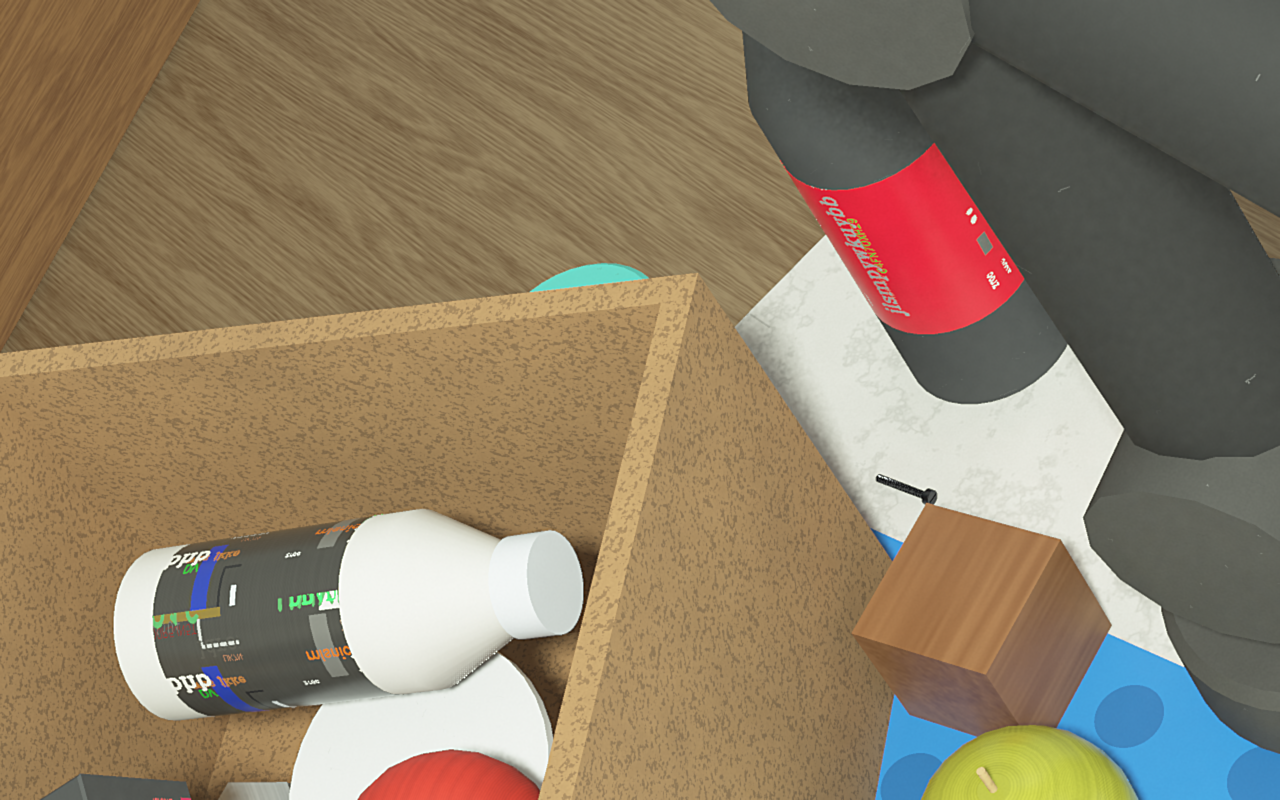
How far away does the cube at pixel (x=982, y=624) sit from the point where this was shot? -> 94.1 centimeters
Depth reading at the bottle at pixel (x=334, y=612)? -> 92.4 centimeters
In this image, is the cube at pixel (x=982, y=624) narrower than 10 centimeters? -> yes
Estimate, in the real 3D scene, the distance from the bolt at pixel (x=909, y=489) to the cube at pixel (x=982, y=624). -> 11.2 centimeters
